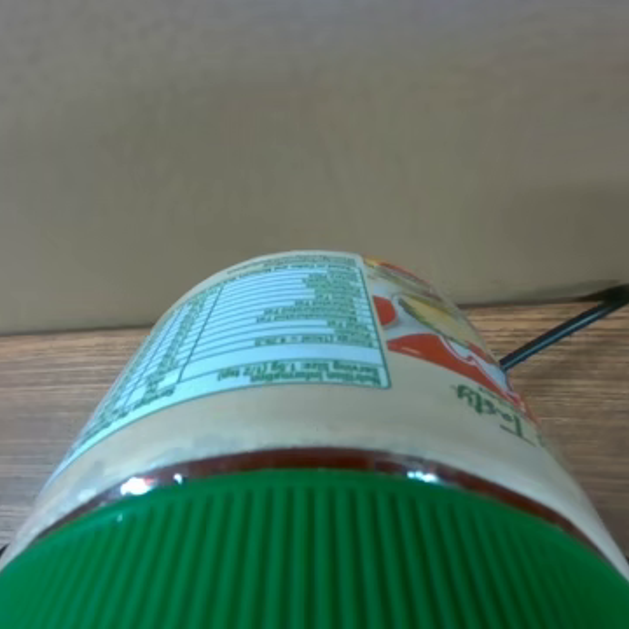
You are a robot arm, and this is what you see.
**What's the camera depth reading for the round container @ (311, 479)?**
5.9cm

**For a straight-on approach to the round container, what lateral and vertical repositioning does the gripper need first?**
right by 0.0cm and up by 3.1cm

